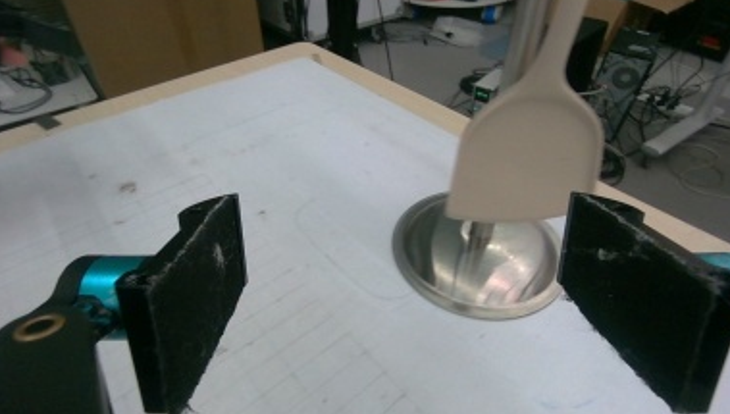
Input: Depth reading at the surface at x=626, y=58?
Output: 1.442m
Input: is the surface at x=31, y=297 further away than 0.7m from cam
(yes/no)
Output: no
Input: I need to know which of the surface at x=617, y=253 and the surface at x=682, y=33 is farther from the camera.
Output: the surface at x=682, y=33
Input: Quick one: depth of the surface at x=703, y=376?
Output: 0.065m
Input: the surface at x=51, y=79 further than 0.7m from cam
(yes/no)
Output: yes
